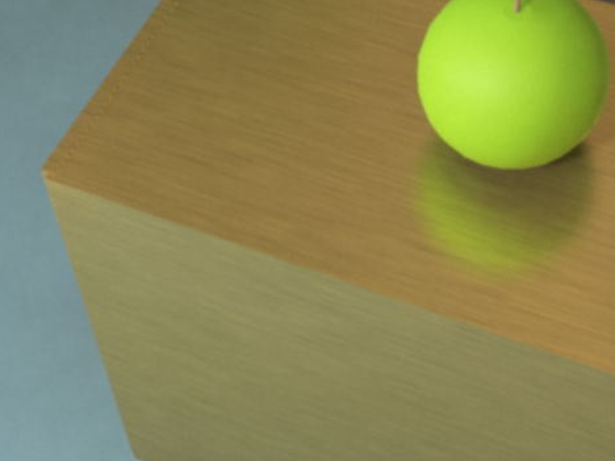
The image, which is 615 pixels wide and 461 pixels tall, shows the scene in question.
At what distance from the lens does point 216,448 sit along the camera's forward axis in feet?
2.83

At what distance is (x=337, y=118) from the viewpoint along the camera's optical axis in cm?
72.3

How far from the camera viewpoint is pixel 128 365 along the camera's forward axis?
0.83 m

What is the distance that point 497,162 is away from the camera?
670 mm

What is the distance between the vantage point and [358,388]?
2.418 feet

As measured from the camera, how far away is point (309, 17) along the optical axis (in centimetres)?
76.4

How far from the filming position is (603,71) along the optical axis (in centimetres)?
66.0

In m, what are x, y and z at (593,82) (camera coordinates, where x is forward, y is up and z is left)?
(0.653, 0.062, -0.120)

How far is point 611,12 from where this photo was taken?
0.75 meters

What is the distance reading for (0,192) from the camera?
105.4cm
